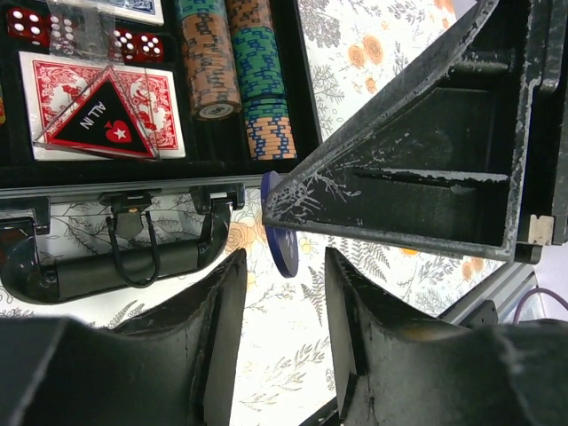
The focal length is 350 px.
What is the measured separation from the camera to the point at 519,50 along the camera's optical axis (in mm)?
102

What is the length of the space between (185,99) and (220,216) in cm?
9.2

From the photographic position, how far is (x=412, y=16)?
524mm

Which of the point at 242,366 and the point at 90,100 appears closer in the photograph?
the point at 90,100

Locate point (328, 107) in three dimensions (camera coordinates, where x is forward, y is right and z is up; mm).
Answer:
(386, 44, 118)

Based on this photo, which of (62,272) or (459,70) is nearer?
(459,70)

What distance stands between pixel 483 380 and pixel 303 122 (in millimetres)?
285

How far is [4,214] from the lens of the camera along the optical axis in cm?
17.4

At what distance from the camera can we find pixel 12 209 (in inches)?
6.88

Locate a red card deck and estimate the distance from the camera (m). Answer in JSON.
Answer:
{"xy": [53, 89], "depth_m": 0.207}

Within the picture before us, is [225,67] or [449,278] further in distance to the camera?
[449,278]

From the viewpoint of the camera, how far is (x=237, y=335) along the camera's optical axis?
0.393 ft

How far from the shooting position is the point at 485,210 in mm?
106

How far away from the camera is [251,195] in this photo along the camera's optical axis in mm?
311

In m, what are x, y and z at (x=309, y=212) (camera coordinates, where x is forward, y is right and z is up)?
(0.123, 0.007, 0.001)

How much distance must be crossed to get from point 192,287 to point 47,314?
0.555ft

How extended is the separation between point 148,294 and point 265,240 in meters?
0.109

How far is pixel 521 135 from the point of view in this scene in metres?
0.097
